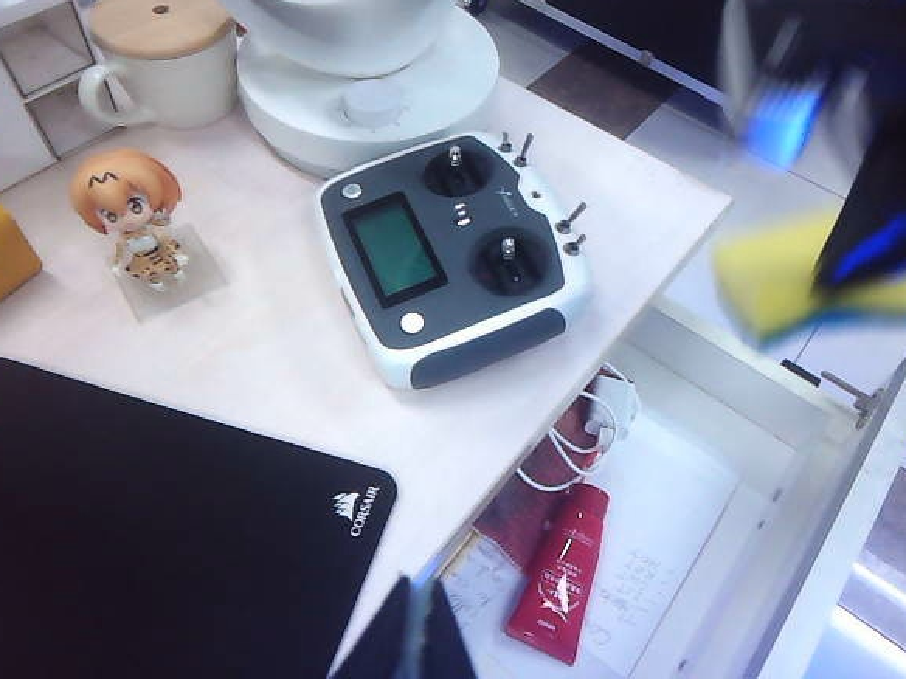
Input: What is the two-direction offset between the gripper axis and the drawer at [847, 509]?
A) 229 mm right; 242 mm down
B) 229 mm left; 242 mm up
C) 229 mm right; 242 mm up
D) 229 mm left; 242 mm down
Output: A
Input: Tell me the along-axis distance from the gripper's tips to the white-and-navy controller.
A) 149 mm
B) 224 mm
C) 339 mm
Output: C
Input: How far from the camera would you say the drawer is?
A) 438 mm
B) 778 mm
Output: A
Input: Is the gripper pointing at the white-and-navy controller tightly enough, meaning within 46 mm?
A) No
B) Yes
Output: A
